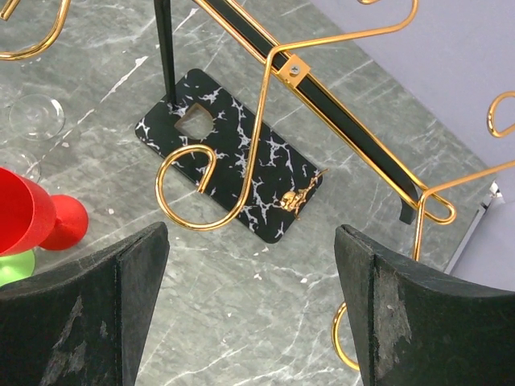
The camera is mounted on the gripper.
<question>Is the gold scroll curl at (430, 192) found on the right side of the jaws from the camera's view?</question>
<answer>yes</answer>
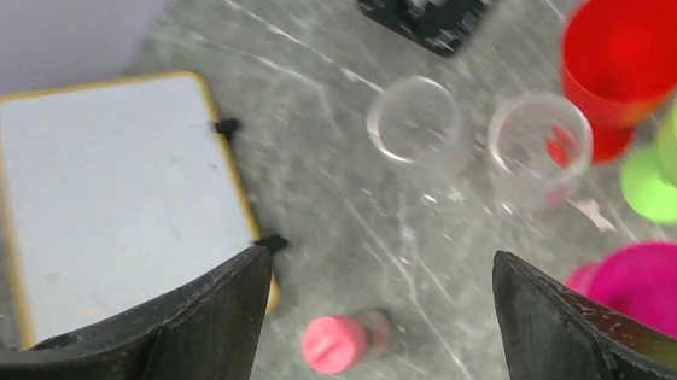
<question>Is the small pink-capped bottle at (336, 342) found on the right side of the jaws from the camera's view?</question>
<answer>no</answer>
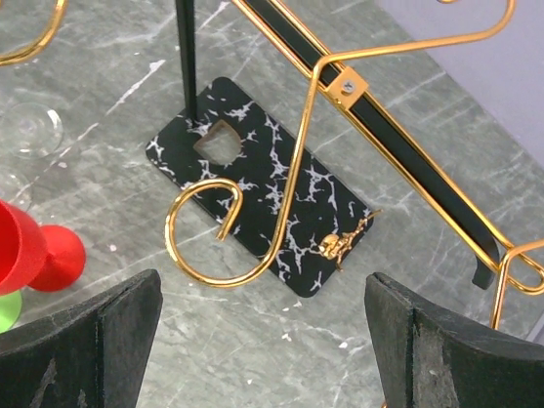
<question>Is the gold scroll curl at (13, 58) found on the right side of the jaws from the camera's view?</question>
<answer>no</answer>
